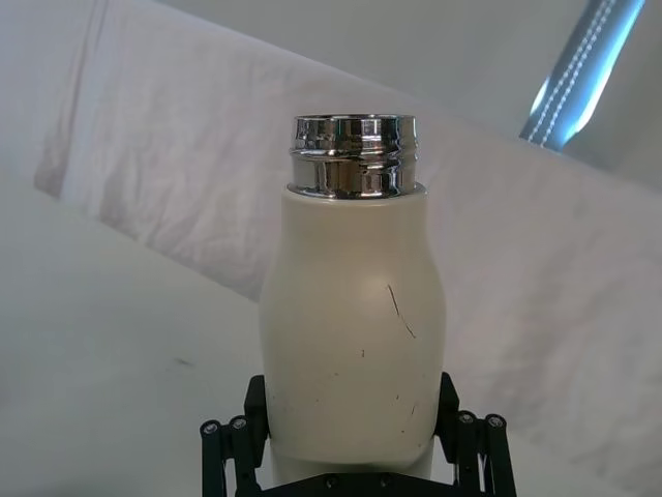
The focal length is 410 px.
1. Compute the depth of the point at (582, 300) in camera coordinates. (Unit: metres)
About 0.490 metres
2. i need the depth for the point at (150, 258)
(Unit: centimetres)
About 54.6 centimetres
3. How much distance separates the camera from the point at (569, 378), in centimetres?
About 51.2 centimetres
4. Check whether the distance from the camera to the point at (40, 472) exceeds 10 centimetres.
Yes
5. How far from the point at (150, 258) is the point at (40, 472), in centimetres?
About 33.4 centimetres
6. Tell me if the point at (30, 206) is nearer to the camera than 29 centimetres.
No
